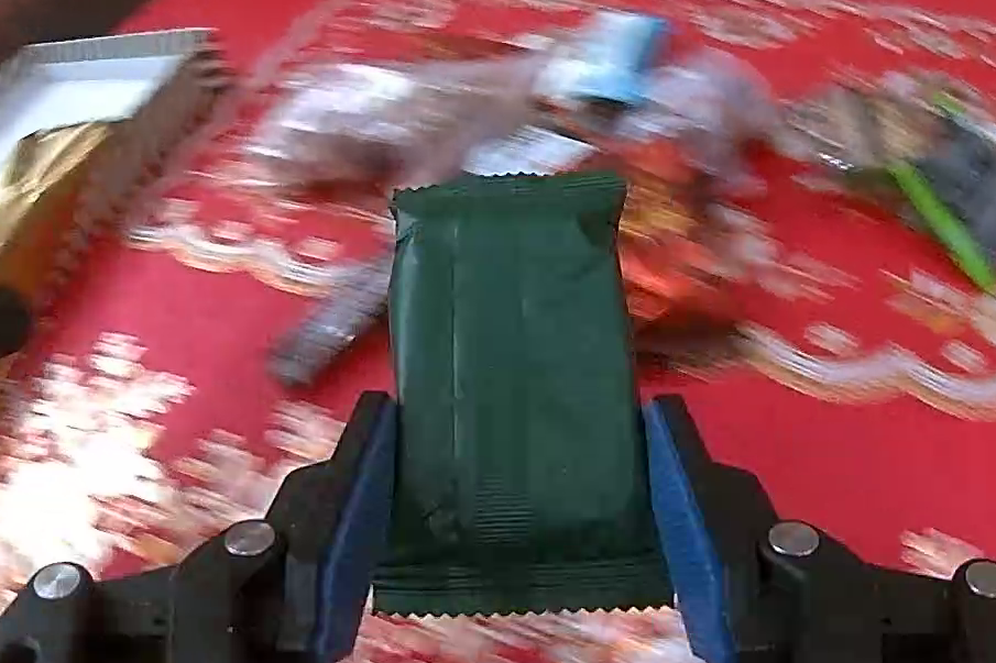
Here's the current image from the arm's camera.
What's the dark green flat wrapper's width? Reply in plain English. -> The real width of the dark green flat wrapper is roughly 0.042 metres.
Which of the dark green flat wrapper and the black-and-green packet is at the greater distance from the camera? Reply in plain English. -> As for the dark green flat wrapper and the black-and-green packet, the farther away is the black-and-green packet.
